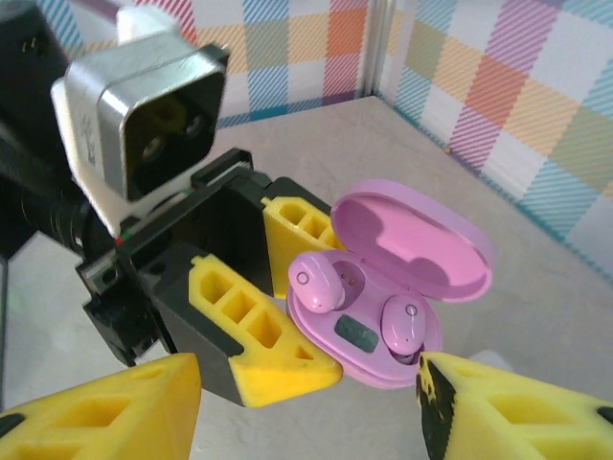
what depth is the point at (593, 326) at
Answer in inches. 17.9 in from the camera.
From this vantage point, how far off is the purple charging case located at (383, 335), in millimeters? Roughly 130 mm from the viewpoint.
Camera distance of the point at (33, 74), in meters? It's 0.154 m away.
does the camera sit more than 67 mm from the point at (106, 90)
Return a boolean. true
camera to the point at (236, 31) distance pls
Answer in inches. Depth: 26.2 in.
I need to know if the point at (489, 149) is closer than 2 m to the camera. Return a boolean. true
